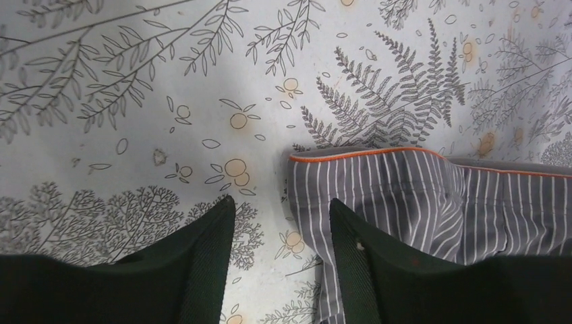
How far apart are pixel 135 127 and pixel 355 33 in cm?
12.4

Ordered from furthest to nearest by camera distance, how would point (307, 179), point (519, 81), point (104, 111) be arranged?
point (519, 81) → point (307, 179) → point (104, 111)

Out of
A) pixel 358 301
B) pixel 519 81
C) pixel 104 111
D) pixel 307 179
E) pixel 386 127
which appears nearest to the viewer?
pixel 358 301

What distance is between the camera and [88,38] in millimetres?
111

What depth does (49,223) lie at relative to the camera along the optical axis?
4.78 inches

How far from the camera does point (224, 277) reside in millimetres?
114

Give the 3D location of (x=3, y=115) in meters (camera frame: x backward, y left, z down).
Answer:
(-0.107, 0.105, -0.018)

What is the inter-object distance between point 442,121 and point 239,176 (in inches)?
6.04

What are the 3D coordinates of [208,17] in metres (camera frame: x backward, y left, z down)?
(-0.127, 0.035, -0.065)

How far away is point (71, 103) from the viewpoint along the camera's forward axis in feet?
0.375

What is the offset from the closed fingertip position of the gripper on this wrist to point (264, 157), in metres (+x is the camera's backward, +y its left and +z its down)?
(-0.007, 0.010, -0.023)

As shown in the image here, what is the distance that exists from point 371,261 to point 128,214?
0.113 m

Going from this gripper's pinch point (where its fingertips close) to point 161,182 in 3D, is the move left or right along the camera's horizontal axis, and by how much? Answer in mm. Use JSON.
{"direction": "left", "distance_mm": 57}

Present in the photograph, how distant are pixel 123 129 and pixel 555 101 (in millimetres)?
356

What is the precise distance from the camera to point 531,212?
0.196 m

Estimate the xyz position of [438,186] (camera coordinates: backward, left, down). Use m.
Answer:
(-0.171, -0.090, 0.013)

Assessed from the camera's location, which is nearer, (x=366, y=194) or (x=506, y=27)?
(x=366, y=194)

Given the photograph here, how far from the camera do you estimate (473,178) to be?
0.200 meters

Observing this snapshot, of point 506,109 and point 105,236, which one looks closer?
point 105,236

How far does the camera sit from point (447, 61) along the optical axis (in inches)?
7.74

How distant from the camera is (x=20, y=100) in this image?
0.353 ft

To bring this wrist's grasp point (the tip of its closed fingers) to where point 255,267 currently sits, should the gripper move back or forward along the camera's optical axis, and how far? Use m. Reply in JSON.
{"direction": "forward", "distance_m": 0.022}

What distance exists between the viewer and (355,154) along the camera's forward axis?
16.4 cm

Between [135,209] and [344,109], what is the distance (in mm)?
123

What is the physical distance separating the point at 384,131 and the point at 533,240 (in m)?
0.127

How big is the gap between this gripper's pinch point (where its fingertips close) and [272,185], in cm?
1.7
